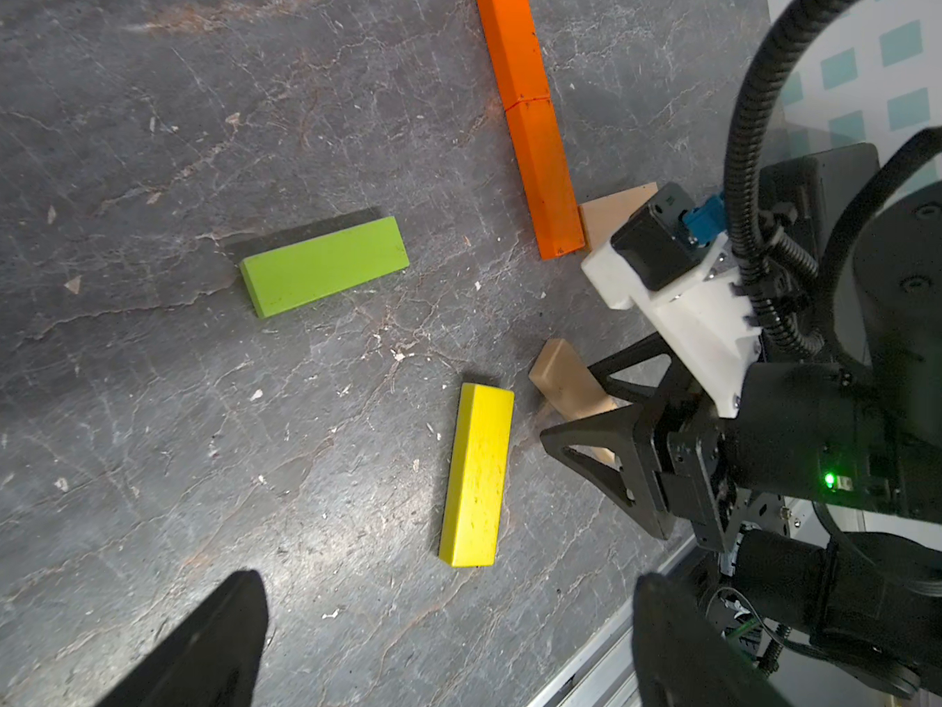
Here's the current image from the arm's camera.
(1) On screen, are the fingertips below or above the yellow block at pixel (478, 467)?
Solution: below
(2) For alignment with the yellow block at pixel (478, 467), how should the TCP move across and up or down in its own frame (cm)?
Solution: right by 1.9 cm / down by 8.4 cm
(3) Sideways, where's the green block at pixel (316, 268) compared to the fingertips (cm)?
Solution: left by 5.7 cm
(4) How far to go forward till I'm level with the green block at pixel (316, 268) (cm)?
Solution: 13.6 cm
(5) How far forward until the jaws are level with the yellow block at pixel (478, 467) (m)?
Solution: 0.131 m
